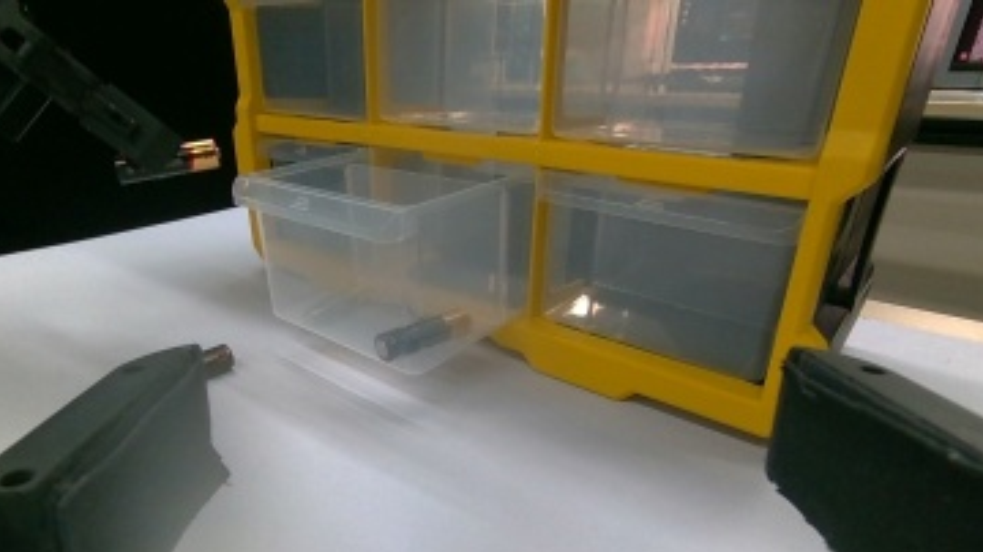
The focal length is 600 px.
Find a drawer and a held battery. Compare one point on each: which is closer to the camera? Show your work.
Drawer: at (383, 252), depth ≈ 25.4 cm
Held battery: at (192, 154), depth ≈ 29.8 cm
Comparison: 25.4 < 29.8
Answer: drawer
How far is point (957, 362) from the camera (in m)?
0.32
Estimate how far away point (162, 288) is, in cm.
43.8
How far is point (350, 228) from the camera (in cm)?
24.4
